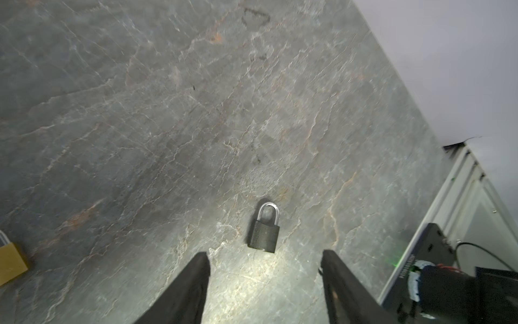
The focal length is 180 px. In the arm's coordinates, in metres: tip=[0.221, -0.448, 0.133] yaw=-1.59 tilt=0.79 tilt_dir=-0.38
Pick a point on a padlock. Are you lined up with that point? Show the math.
Padlock: pixel (265, 233)
Spot straight below the gripper: (224, 237)
Offset right in the picture: about 0.043 m
Offset up in the picture: about 0.003 m
Picture right, in the arm's axes = (cos(yaw), sin(yaw)) = (cos(-1.59), sin(-1.59)) = (-0.019, -1.000)
Picture up, in the arm's axes = (-sin(yaw), cos(yaw)) = (1.000, -0.019)
Move = offset right * picture right + offset up * picture up = 0.043 * (-0.019, -1.000) + 0.003 * (1.000, -0.019) = (0.002, -0.043) m
New position = tip + move = (0.221, -0.448) + (0.002, -0.043) = (0.223, -0.491) m
Length of the move = sqrt(0.002^2 + (-0.043)^2) = 0.043 m
Lined up (within 0.02 m)? 0.043 >= 0.02, so no
